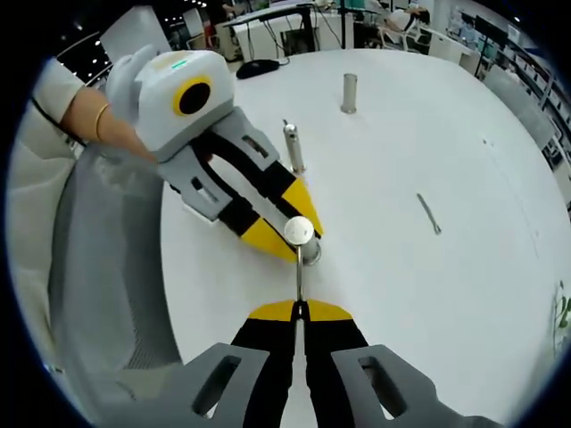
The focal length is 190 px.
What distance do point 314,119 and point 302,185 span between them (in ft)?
0.546

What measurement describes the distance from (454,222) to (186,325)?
33.0 centimetres

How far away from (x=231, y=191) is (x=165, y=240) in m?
0.153

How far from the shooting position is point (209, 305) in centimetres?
16.7

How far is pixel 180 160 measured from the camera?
0.375ft

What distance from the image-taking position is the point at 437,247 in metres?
0.159

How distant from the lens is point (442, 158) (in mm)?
202

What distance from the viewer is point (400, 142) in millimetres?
220

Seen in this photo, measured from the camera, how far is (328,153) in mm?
223

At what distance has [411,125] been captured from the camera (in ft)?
0.761

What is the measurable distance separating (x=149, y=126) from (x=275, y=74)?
39.8cm

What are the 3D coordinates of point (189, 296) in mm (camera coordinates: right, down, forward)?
(-117, 87, 173)

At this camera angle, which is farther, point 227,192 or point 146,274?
point 146,274

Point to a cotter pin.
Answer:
(299, 276)

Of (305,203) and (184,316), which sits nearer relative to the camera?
(305,203)

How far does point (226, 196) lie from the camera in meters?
0.123

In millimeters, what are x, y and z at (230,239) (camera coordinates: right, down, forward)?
(-69, 23, 194)

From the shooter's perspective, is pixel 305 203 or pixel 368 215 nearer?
pixel 305 203
